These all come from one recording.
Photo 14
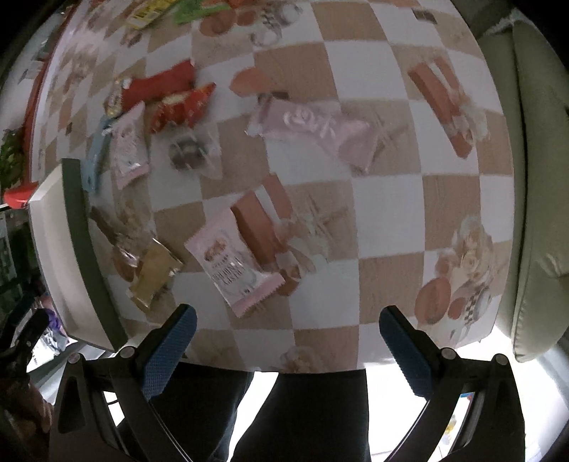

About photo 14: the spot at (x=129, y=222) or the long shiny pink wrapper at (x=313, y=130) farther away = The spot at (x=129, y=222).
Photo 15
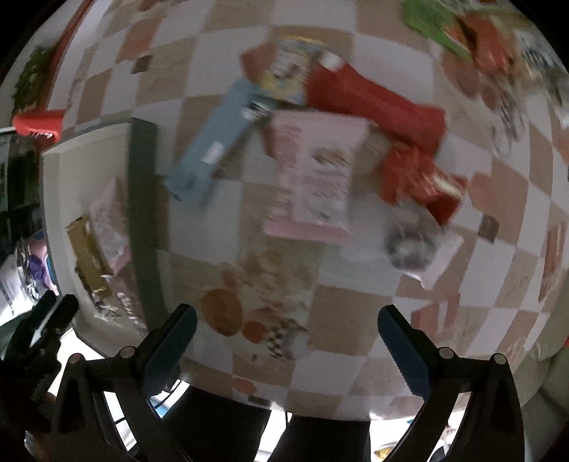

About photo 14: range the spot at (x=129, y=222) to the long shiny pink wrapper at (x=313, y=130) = 225 mm.
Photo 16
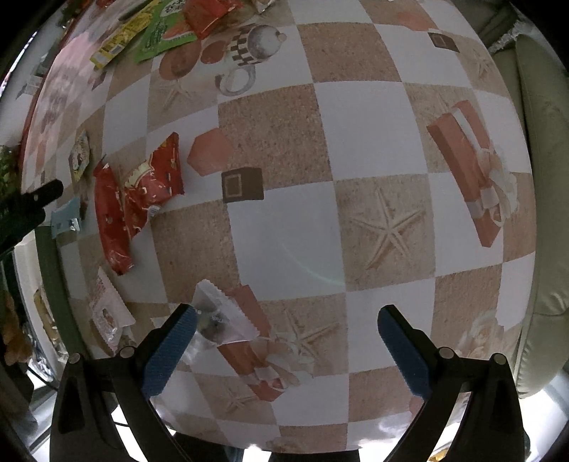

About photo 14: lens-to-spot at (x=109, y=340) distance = 227 mm.
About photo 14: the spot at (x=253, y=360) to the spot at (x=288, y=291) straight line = 108 mm.
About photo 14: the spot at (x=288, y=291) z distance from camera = 205 mm.
